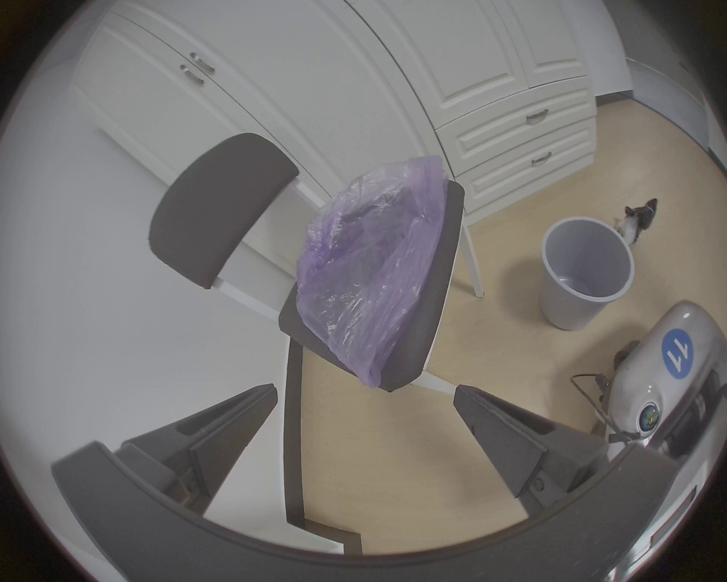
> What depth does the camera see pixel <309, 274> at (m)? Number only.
0.311
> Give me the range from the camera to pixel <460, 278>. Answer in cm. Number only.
69.6
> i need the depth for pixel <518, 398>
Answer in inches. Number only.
15.9
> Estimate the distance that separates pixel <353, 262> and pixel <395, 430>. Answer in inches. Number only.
22.7
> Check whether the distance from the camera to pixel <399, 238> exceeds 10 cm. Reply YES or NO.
YES
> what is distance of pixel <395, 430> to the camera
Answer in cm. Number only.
55.5
